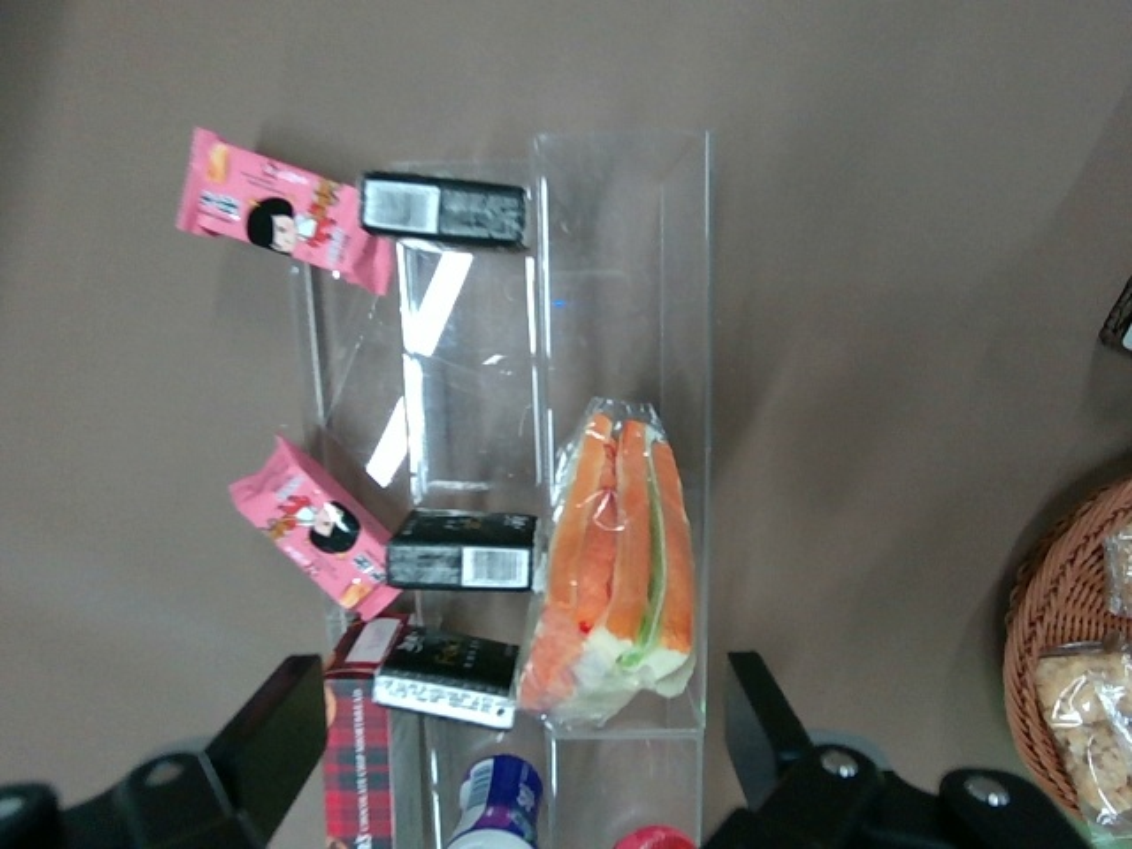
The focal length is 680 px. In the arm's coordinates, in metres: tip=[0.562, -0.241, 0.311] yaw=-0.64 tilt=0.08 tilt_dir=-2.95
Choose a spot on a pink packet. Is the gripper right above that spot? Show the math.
Pink packet: pixel (308, 522)
Spot straight below the gripper: (562, 521)
Offset right in the picture ≈ -0.168 m
Offset up in the picture ≈ -0.051 m
Picture right, in the arm's axes = (cos(yaw), sin(yaw)) = (cos(-0.64), sin(-0.64)) = (0.802, -0.597)
Picture up, in the arm's axes = (-sin(yaw), cos(yaw)) = (0.597, 0.802)
Move = offset right × picture right + offset up × picture up = -0.168 × (0.802, -0.597) + (-0.051) × (0.597, 0.802) = (-0.165, 0.059) m
New position = tip + move = (0.562, -0.241) + (-0.165, 0.059) = (0.397, -0.182) m
Length of the move = √((-0.165)² + 0.059²) = 0.175 m
Lined up (within 0.02 m)? 0.175 ≥ 0.02, so no
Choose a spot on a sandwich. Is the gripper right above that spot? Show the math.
Sandwich: pixel (609, 565)
Spot straight below the gripper: (562, 521)
Offset right in the picture ≈ 0.018 m
Offset up in the picture ≈ -0.010 m
Picture right, in the arm's axes = (cos(yaw), sin(yaw)) = (cos(-0.64), sin(-0.64)) = (0.802, -0.597)
Picture up, in the arm's axes = (-sin(yaw), cos(yaw)) = (0.597, 0.802)
Move = offset right × picture right + offset up × picture up = 0.018 × (0.802, -0.597) + (-0.010) × (0.597, 0.802) = (0.008, -0.019) m
New position = tip + move = (0.562, -0.241) + (0.008, -0.019) = (0.570, -0.260) m
Length of the move = √(0.008² + (-0.019)²) = 0.021 m
Lined up (within 0.02 m)? 0.021 ≥ 0.02, so no
